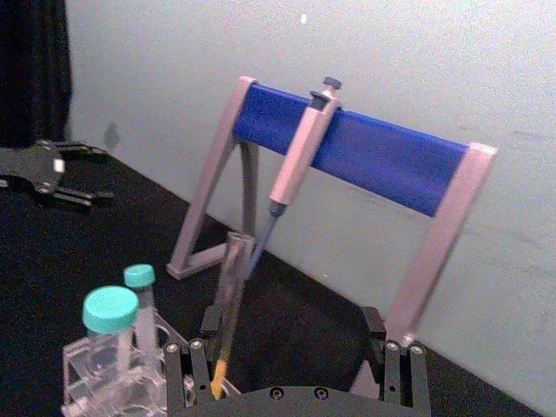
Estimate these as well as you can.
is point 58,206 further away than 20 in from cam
No.

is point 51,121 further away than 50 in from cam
No.

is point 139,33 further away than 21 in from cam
Yes.

